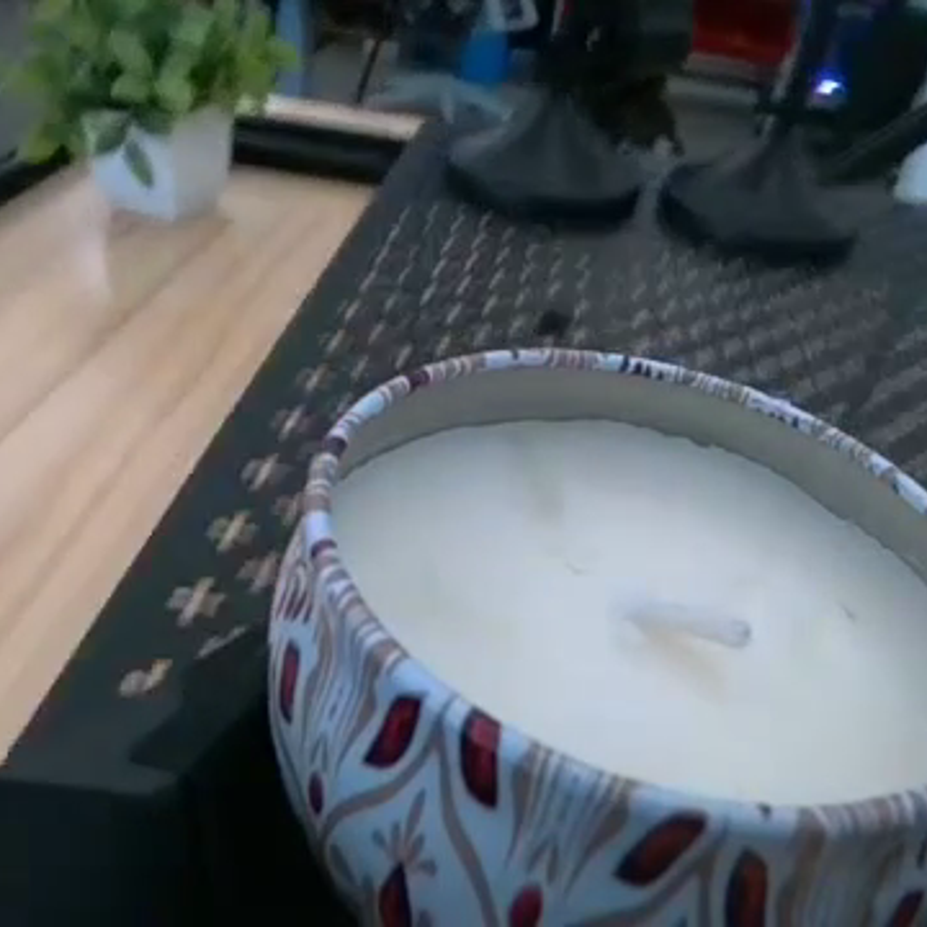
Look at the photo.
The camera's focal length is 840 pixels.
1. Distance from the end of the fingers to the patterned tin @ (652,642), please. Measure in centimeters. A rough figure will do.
3
